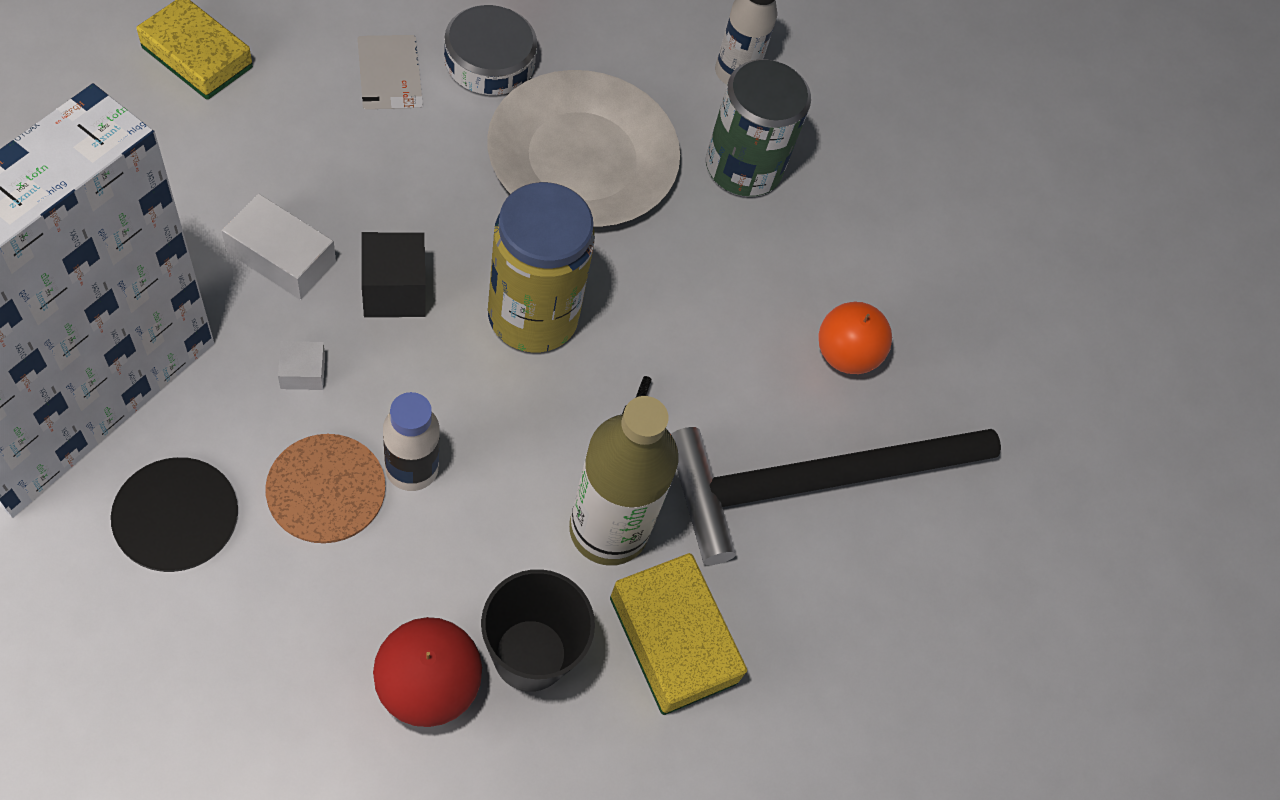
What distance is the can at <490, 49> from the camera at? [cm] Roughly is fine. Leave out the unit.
123
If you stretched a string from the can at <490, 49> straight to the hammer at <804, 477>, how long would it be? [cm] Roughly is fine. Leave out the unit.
49
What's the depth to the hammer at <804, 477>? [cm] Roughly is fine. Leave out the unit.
109
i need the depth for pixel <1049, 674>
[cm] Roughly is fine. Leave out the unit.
107
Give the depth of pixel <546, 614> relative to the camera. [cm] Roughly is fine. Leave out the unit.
101
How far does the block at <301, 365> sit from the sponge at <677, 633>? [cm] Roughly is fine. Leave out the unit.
37
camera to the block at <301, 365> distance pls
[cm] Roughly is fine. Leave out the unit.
107
